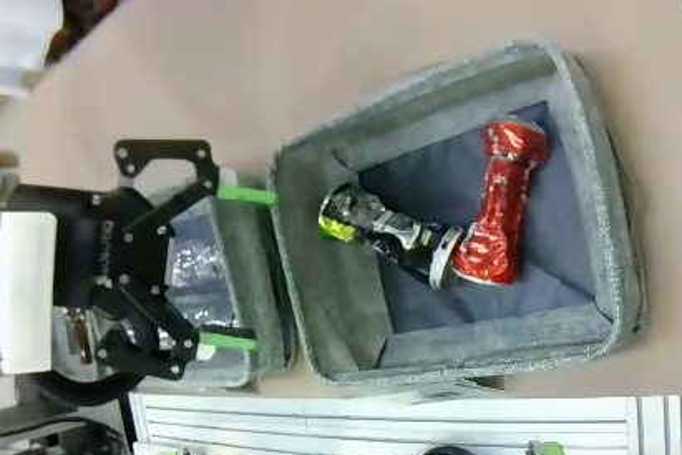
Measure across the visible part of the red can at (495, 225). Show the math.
Physical span ≈ 12.8 cm
Edges: (482, 283), (520, 120)
Apparent span = √((520 - 482)² + (283 - 120)²) = 167 px
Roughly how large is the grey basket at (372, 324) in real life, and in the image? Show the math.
Physical span ≈ 22.7 cm
Edges: (419, 73), (486, 374)
Apparent span = √((486 - 419)² + (374 - 73)²) = 308 px
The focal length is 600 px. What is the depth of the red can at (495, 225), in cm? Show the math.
Distance from the camera = focal length × physical span / apparent span = 600 × 12.8 / 167 = 46.0 cm
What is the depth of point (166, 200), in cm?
35.5
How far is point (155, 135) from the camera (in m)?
0.788
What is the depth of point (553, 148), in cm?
44.3
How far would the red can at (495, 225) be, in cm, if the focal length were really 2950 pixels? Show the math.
Distance from the camera = focal length × physical span / apparent span = 2950 × 12.8 / 167 = 226.1 cm
